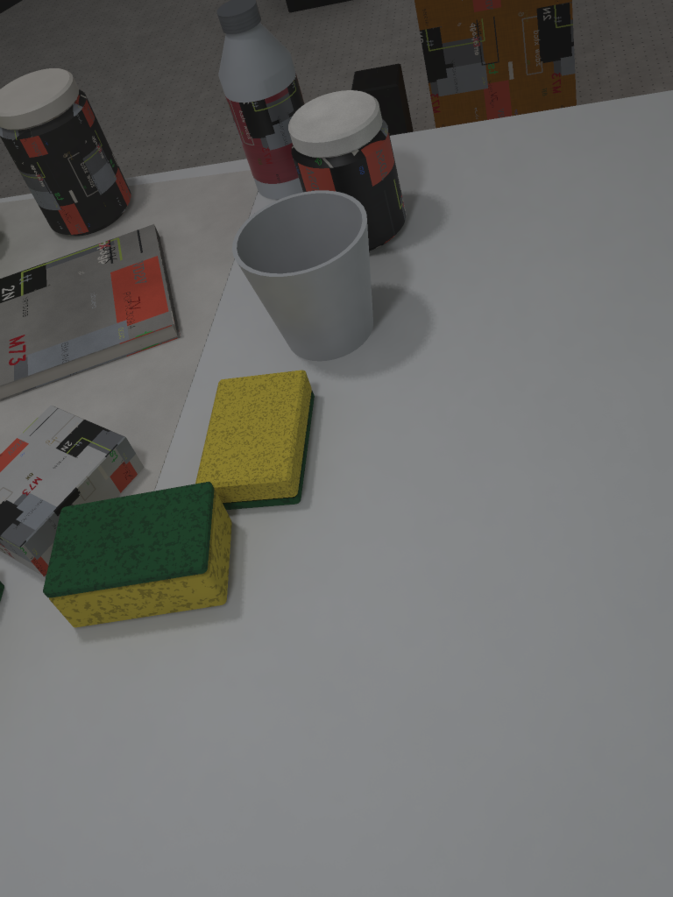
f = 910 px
range to the jar at (350, 157) (millimetres):
617
depth to the cup at (322, 293) (millimetres):
555
the point at (609, 65) farther than the sponge at (140, 555) by (millimetres):
2065
